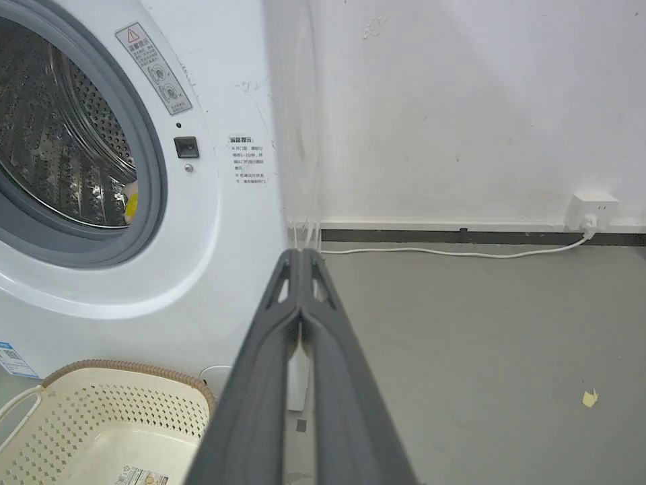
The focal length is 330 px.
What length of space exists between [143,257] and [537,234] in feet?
3.168

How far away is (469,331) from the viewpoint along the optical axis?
73.5cm

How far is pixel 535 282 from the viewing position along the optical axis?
0.845 metres

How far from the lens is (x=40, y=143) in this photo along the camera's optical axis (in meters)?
0.497

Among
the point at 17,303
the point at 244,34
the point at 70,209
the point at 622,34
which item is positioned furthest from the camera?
the point at 622,34

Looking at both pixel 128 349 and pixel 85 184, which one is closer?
pixel 128 349

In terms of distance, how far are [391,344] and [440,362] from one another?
0.318 ft

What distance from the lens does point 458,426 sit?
57.2 centimetres

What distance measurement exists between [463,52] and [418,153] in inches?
9.10

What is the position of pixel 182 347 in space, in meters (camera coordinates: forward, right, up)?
(0.481, -0.213, -0.159)

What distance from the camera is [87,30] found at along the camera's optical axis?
0.886ft

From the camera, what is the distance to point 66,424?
0.493 m

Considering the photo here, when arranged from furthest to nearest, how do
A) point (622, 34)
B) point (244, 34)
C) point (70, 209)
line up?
point (622, 34) > point (70, 209) > point (244, 34)

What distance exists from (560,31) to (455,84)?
0.215m

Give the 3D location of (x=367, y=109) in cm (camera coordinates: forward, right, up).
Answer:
(78.9, 10.3, 31.6)

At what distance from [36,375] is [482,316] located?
94.0 centimetres

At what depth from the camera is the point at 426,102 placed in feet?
2.541

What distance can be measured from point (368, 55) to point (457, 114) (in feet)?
0.816

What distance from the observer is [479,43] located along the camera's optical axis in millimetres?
706

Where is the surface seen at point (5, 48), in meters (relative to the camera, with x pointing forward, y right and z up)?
(0.403, -0.447, 0.275)

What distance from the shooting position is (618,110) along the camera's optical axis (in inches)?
30.06

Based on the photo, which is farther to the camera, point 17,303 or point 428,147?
point 428,147

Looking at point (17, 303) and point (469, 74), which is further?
point (469, 74)
